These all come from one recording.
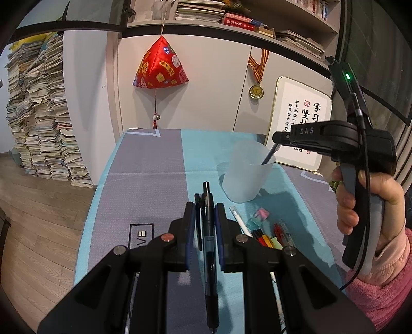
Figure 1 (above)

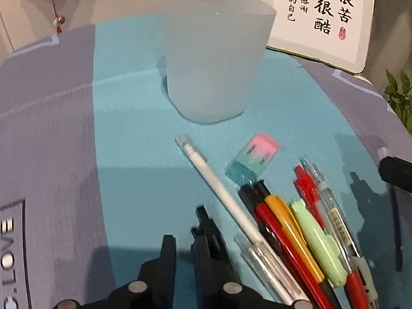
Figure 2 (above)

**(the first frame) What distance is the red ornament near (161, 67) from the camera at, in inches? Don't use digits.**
Fifteen inches.

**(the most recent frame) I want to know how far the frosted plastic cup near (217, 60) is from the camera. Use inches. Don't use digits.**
Five inches.

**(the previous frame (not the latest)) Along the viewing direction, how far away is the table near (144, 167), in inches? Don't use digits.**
Thirteen inches.

